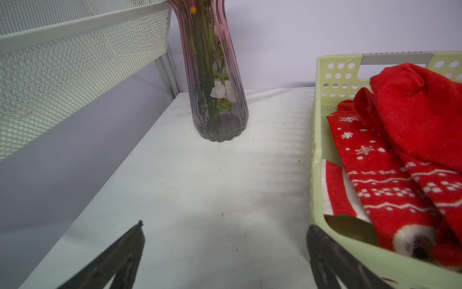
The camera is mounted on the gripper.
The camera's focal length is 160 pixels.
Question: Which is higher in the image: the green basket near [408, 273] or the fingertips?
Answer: The fingertips.

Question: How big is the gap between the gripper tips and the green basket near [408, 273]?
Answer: About 0.087 metres.

